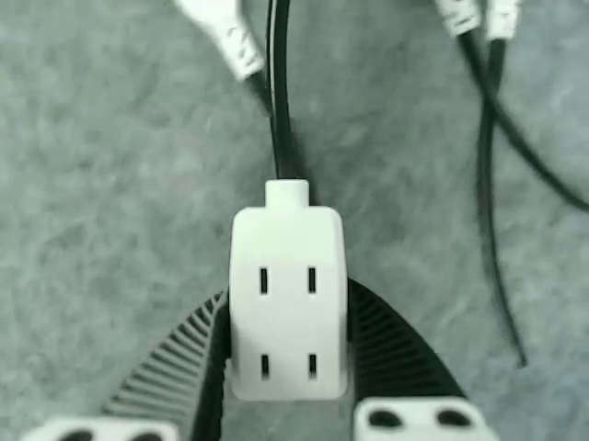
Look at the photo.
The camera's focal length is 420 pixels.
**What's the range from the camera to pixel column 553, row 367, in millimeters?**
150 millimeters

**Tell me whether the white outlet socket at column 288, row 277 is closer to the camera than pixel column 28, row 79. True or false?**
True

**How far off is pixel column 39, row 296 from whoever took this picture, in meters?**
0.133 meters

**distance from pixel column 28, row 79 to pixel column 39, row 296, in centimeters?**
6.6 centimeters

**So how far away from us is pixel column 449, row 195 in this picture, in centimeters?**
12.5 centimeters

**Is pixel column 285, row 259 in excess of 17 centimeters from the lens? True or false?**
False

